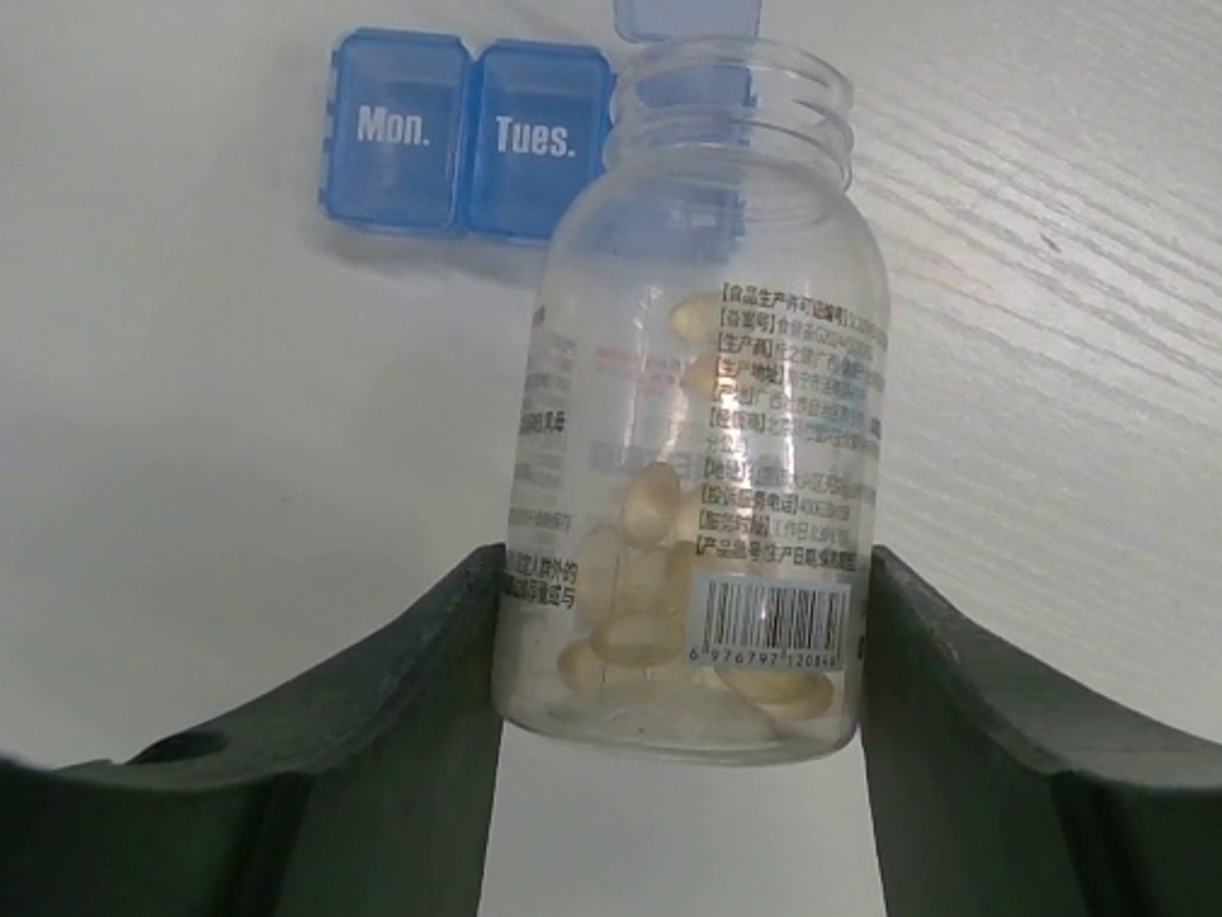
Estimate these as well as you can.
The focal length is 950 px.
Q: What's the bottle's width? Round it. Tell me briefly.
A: 0.05 m
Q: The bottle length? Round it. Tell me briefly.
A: 0.09 m or so.
